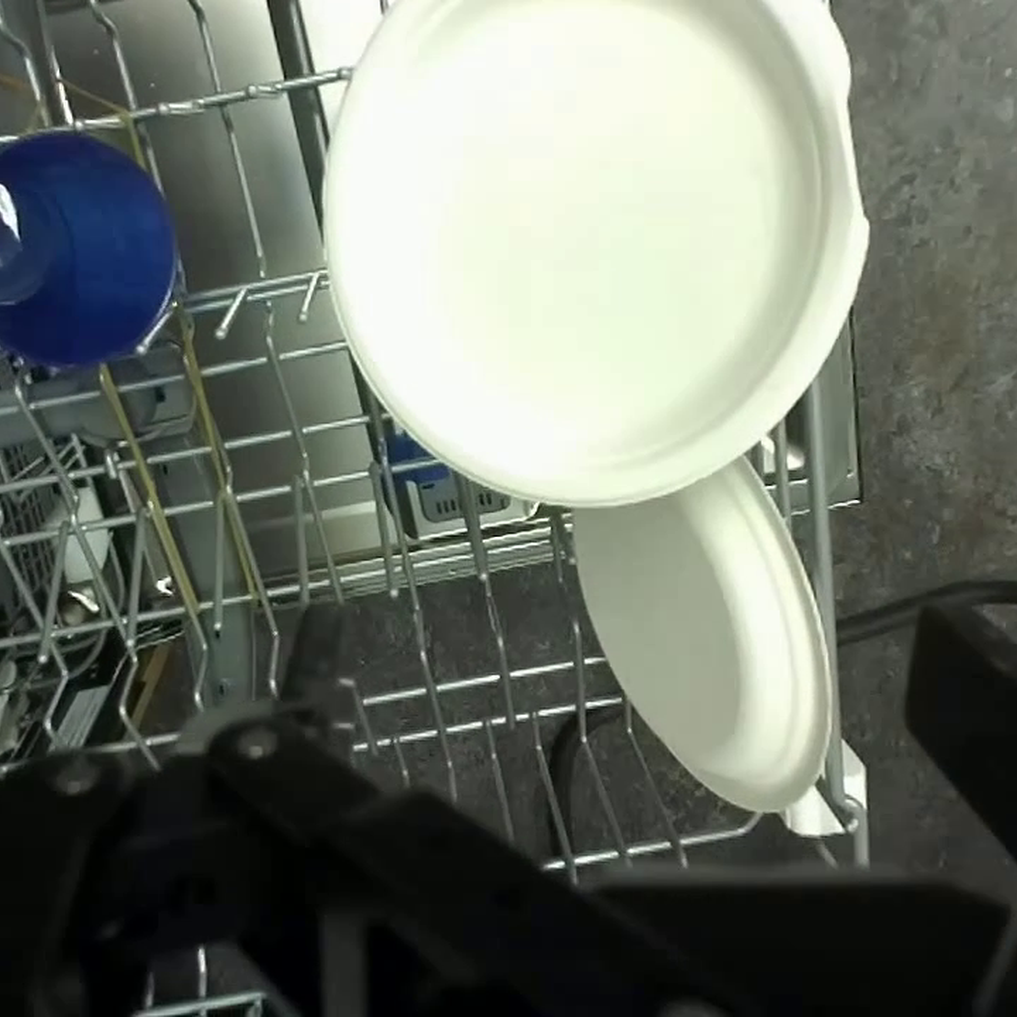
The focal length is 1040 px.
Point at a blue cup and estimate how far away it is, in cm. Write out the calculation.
Pixel: (57, 247)
Opposite edges: (17, 140), (96, 364)
Span in the image = sqrt((96 - 17)^2 + (364 - 140)^2) = 238 px
Actual span ≈ 7.6 cm
Distance = focal length * actual span / span in the image = 1040 * 7.6 / 238 = 33.2 cm
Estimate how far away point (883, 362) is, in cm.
108.3
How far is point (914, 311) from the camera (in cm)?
106.4
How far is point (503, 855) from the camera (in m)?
0.09
